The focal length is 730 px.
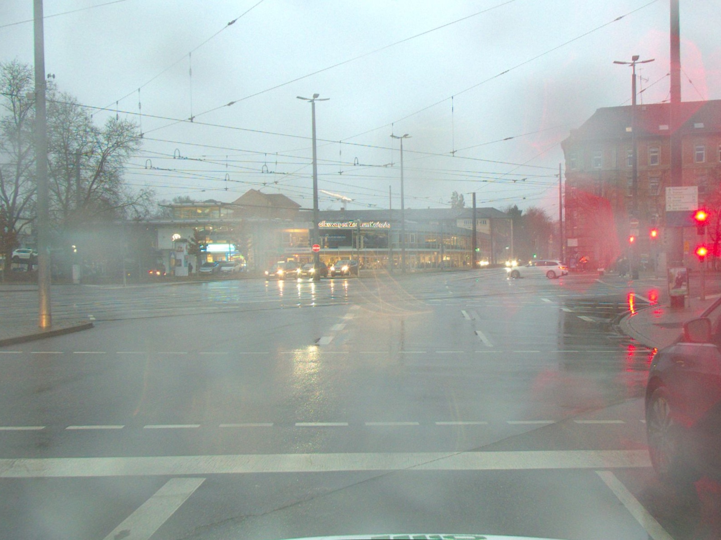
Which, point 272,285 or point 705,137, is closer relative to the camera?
point 705,137

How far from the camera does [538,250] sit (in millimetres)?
63174

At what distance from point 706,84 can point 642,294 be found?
41.0 meters

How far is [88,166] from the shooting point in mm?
71553

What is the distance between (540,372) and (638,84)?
4.21 metres

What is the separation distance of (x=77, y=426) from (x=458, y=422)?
364 cm

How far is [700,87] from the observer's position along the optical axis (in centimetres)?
987

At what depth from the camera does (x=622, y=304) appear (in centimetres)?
4858

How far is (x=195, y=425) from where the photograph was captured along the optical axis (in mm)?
6942

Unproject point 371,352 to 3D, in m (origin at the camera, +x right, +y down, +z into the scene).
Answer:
(0.19, 1.38, 12.85)

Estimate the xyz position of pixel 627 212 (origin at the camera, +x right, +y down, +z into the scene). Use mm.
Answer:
(17956, -3712, 48276)

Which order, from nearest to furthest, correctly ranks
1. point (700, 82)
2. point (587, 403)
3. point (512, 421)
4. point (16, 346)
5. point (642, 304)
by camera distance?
1. point (512, 421)
2. point (587, 403)
3. point (700, 82)
4. point (16, 346)
5. point (642, 304)

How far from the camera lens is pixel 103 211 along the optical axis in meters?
75.4

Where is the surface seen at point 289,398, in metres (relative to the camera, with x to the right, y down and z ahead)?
(-0.80, 1.39, 8.34)

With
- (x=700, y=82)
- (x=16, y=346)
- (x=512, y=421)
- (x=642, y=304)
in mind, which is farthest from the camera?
(x=642, y=304)

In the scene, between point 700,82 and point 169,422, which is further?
point 700,82

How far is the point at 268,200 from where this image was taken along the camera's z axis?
186 feet

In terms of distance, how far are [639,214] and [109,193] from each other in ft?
171

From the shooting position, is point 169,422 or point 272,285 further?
point 272,285

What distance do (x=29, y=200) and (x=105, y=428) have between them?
70202 mm

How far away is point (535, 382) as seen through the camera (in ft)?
31.9

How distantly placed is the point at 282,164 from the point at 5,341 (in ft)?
144

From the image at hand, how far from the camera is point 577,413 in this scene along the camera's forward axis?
7.47 metres
